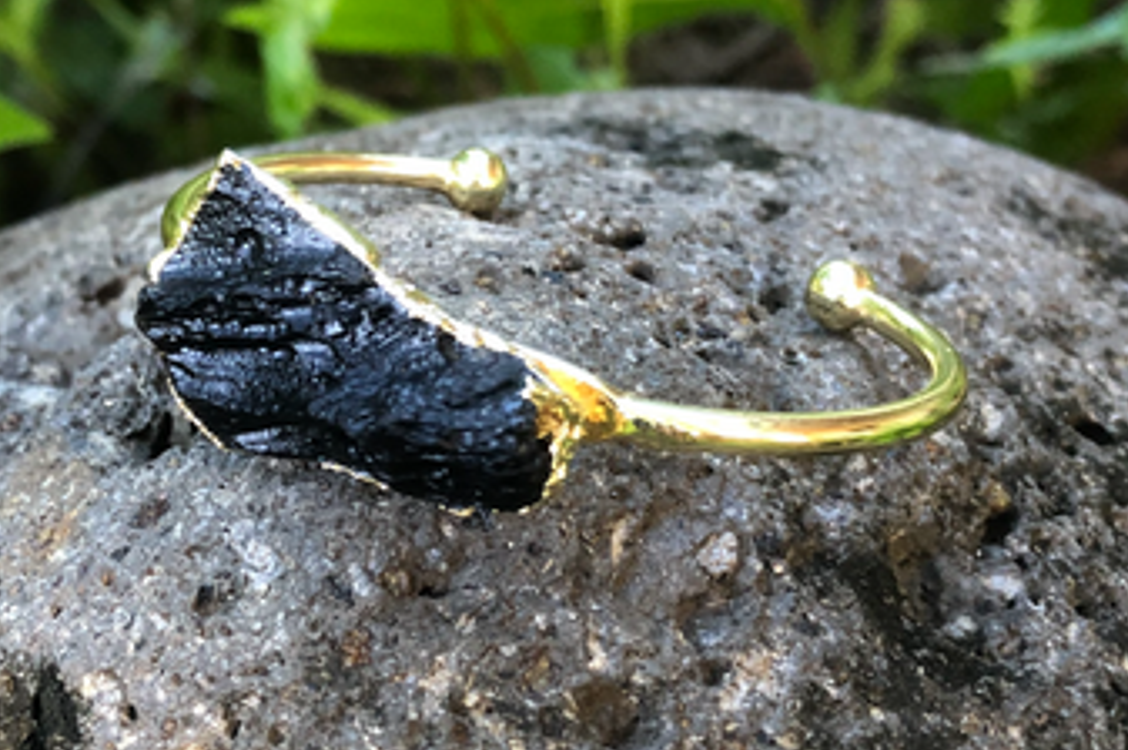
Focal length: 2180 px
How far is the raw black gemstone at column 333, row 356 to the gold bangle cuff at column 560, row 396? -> 19mm
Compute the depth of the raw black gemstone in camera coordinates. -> 167mm
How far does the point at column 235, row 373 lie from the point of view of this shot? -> 169mm
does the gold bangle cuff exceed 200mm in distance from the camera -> No
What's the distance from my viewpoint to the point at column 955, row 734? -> 160mm
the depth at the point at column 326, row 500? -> 167mm
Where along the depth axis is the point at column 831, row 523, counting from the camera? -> 169mm
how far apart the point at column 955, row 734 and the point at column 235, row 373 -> 60mm
